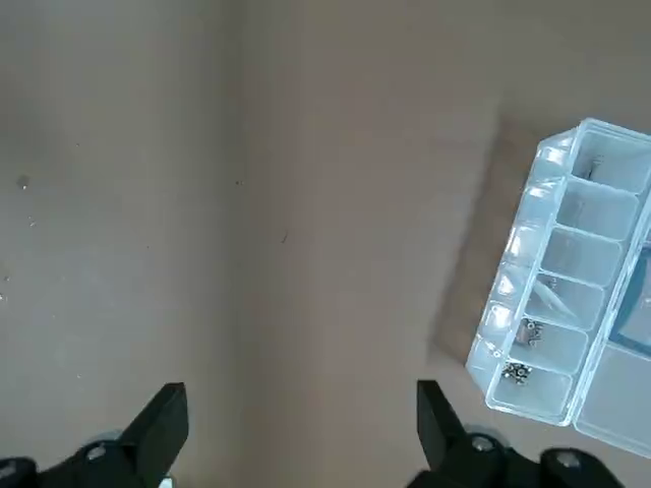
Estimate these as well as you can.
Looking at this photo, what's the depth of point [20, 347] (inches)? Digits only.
22

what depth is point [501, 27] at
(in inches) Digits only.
20

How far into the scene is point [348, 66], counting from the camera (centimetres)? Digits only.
52

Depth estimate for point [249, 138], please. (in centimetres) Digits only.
53

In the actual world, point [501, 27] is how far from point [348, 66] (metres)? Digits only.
0.21

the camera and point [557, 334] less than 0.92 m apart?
yep

